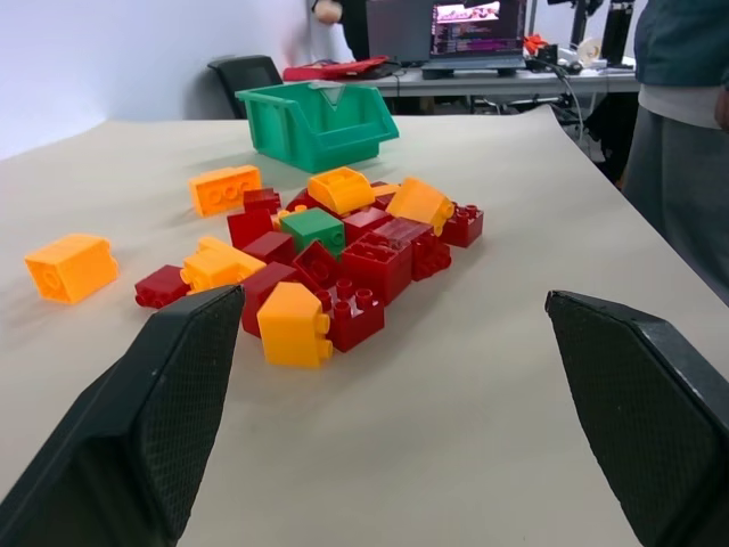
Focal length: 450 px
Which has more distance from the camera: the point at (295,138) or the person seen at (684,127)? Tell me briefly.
Looks like the person seen at (684,127).
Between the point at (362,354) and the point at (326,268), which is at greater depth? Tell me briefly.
The point at (326,268), by depth.
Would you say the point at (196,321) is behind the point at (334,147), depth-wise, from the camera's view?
No
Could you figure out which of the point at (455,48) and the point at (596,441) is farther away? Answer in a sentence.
That's the point at (455,48).
